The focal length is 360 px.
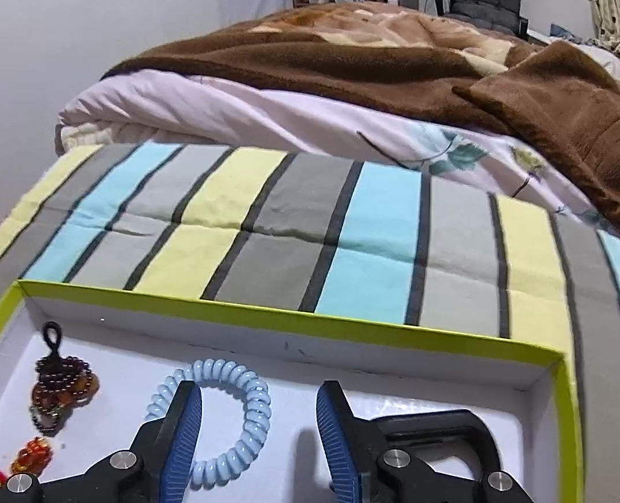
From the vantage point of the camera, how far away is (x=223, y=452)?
12.1 centimetres

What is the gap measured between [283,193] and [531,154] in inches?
12.40

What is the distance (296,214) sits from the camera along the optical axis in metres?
0.215

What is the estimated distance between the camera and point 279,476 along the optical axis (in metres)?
0.115

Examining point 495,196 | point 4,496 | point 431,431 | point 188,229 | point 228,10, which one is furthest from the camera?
point 228,10

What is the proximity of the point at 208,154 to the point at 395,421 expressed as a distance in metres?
0.245

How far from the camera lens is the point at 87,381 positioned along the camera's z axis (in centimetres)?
13.2

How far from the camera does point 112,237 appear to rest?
216 mm

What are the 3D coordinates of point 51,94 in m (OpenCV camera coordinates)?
(-0.856, -0.597, 0.917)

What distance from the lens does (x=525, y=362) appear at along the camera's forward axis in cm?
12.3

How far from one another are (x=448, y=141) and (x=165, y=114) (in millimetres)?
376

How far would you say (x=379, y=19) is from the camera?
91.4 cm

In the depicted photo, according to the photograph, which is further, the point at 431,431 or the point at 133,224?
the point at 133,224

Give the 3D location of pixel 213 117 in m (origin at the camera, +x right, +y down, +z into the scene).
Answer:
(-0.121, -0.183, 0.441)

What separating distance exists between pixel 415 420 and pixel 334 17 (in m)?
0.926

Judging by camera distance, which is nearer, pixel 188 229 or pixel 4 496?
pixel 4 496

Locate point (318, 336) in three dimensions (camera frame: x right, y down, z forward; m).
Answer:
(0.003, 0.033, 0.136)

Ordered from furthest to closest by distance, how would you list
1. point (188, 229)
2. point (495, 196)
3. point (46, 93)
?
point (46, 93)
point (495, 196)
point (188, 229)

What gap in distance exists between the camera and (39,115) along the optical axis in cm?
90.3

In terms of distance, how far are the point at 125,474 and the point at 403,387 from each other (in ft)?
0.373

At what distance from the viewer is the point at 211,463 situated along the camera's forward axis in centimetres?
11.3

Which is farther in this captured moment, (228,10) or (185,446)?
(228,10)

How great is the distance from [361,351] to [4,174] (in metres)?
1.293
